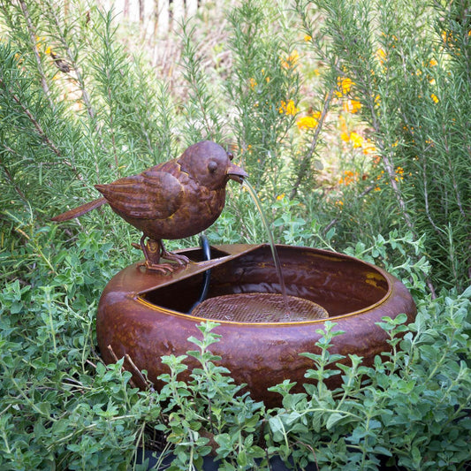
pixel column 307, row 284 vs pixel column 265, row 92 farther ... Pixel column 265, row 92
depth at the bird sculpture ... 90.3 cm
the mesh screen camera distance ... 101.2 cm
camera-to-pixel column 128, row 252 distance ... 113.2 cm
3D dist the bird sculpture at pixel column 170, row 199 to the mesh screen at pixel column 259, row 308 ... 18.8 cm
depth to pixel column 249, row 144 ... 129.8 cm
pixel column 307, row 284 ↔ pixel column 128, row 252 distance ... 24.5 cm
